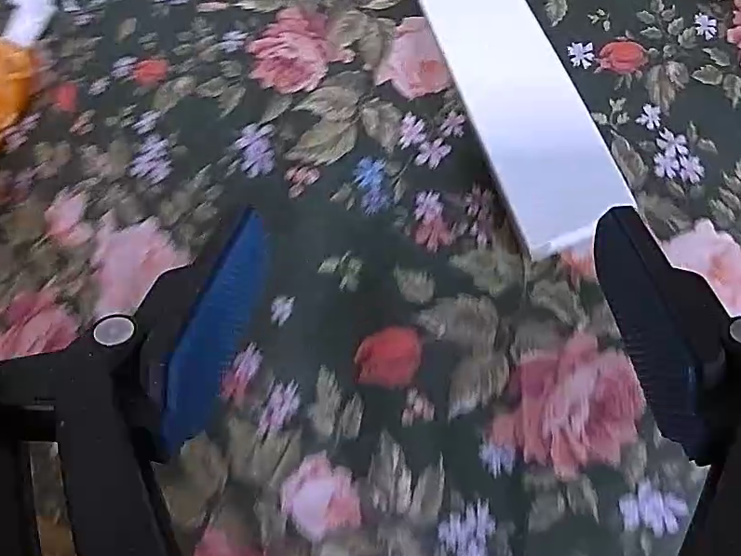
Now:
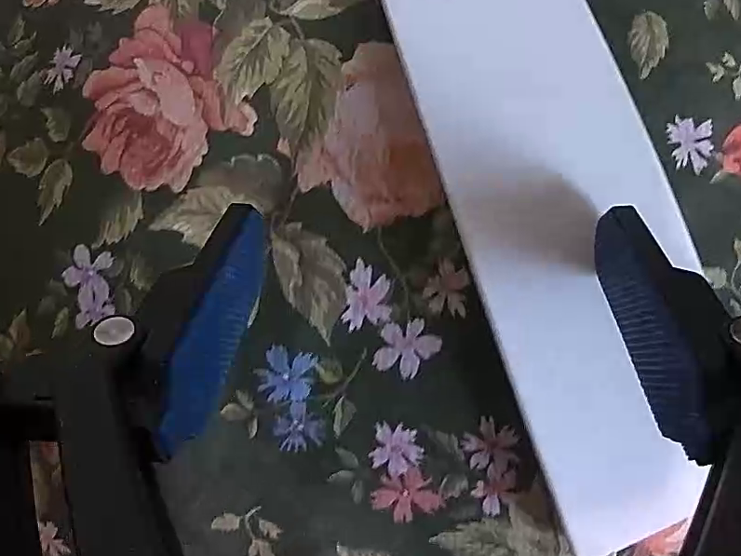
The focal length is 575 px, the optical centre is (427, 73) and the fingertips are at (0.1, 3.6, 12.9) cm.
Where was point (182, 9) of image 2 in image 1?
[307, 8]
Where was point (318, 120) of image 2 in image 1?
[385, 53]
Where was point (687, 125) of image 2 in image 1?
[578, 46]
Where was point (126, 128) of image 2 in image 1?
[278, 65]
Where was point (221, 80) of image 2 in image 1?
[332, 39]
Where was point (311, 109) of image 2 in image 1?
[381, 49]
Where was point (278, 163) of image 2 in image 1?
[364, 74]
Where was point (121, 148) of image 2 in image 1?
[275, 74]
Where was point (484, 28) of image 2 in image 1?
[466, 0]
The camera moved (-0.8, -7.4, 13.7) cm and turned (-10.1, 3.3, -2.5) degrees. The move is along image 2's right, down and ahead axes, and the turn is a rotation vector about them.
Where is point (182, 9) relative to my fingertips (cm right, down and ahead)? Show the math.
In image 1: (307, 8)
Lens distortion: significant, but it mostly cancels in the depth
Without the rotation = (307, 8) rotated by (10.1, -3.3, 2.5) degrees = (272, -106)
Disparity in y = -106 − 9 = -115 px
Pixels from centre = -106 − 73 = -179 px
Depth = (focal length × move down − pixels from centre × move ahead) / disparity = (575 × (-7.4) − (-179) × 13.7) / (-115) = (-4255 − (-2452.3)) / (-115) = -1802.7 / (-115) = 15.7 cm
Right of the camera ≈ -7.2 cm
Down from the camera ≈ -1.9 cm
Offset = (right, down, depth) − fingertips = (-7.2, -1.9, 15.7) − (0.1, 3.6, 12.9) = (-7.3, -5.5, 2.8) cm
Would the fingertips close on that exact spot? no
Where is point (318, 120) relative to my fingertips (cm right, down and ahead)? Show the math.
In image 1: (385, 53)
Lens distortion: small
Without the rotation = (385, 53) rotated by (10.1, -3.3, 2.5) degrees = (353, -53)
Disparity in y = -53 − 120 = -173 px
Pixels from centre = -53 − 73 = -126 px
Depth = (focal length × move down − pixels from centre × move ahead) / disparity = (575 × (-7.4) − (-126) × 13.7) / (-173) = (-4255 − (-1726.2)) / (-173) = -2528.8 / (-173) = 14.6 cm
Right of the camera = (x − centre x) × depth / focal length = (318 − 427) × 14.6 / 575 = -2.8 cm
Down from the camera = (y − centre y) × depth / focal length = (120 − 73) × 14.6 / 575 = 1.2 cm
Offset = (right, down, depth) − fingertips = (-2.8, 1.2, 14.6) − (0.1, 3.6, 12.9) = (-2.9, -2.4, 1.7) cm
Would the fingertips close on that exact spot? no
